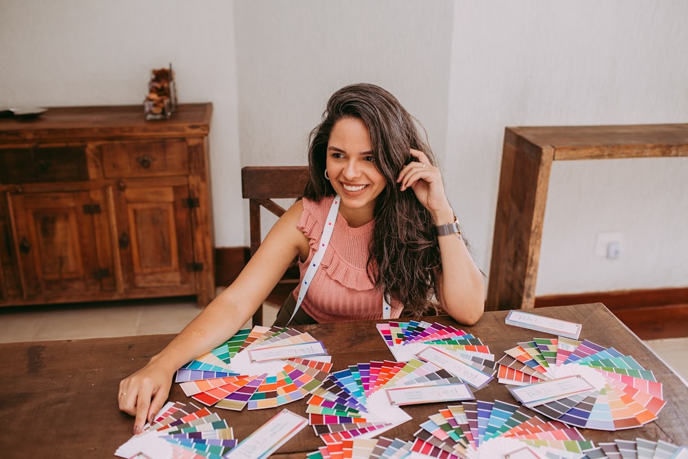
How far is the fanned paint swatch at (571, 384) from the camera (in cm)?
125.0
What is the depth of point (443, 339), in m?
1.397
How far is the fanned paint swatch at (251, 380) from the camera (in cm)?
127.1
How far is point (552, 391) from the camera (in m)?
1.223
